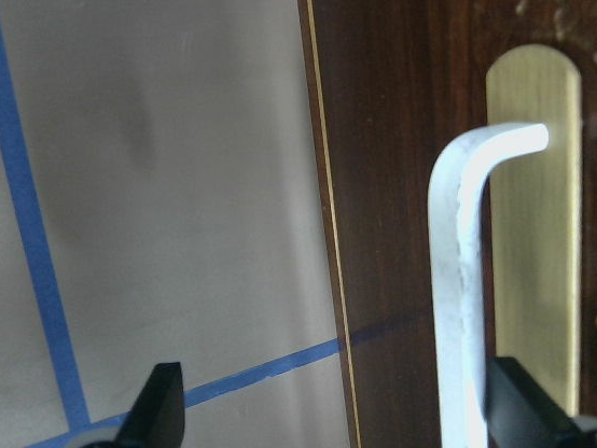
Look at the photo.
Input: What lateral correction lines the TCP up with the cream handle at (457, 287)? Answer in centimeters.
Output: Right: 3.2cm
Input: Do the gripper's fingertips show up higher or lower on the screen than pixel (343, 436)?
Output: Higher
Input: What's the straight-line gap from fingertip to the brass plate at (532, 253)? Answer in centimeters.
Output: 7.1cm
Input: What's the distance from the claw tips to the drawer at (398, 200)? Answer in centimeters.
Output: 8.4cm
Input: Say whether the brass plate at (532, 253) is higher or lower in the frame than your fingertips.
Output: Higher
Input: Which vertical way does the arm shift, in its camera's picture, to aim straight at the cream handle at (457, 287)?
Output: Up
